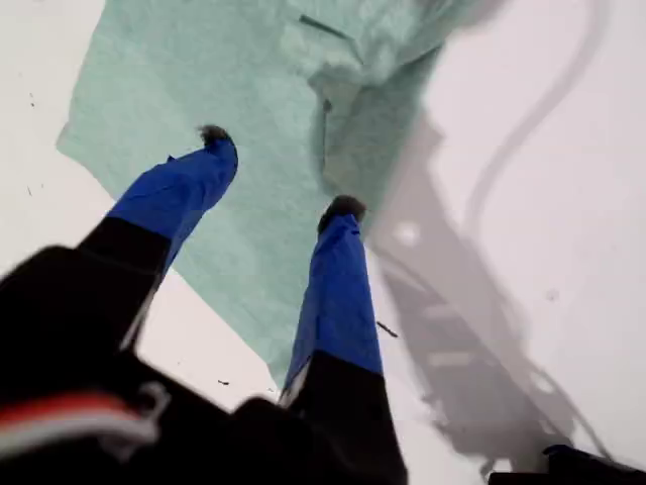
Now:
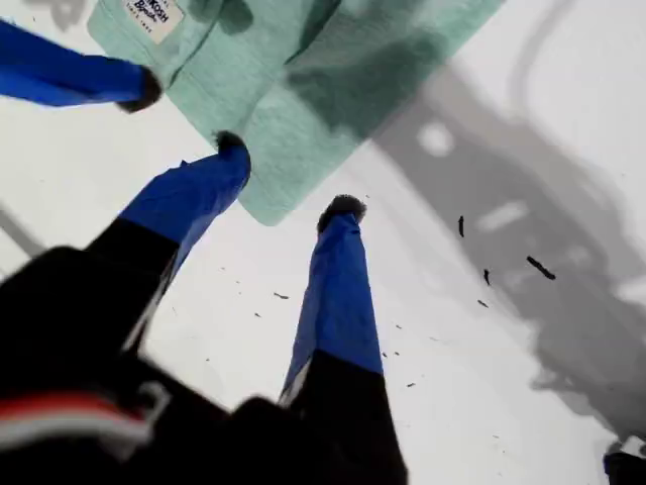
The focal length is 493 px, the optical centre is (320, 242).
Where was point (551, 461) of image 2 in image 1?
out of view
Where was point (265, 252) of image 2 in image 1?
[208, 340]
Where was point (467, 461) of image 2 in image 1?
out of view
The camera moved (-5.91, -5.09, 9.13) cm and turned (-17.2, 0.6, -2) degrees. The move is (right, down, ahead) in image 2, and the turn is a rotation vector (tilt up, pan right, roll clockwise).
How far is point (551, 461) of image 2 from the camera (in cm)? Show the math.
Same point in image 1: out of view, so can't triangulate
Depth by eye ≈ 27.9 cm
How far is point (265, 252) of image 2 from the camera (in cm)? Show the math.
Same point in image 1: (208, 340)
Lens distortion: small
Without the rotation = (208, 340) rotated by (17.2, -0.6, 2) degrees = (203, 187)
Parallax in y = 187 - 252 = -65 px
Pixels from centre = 187 - 242 = -55 px
Depth = (focal length × move down - pixels from centre × move ahead) / parallax = (493 × (-5.09) - (-55) × 9.13) / (-65) = (-2509.37 - (-502.15)) / (-65) = -2007.22 / (-65) = 30.9 cm
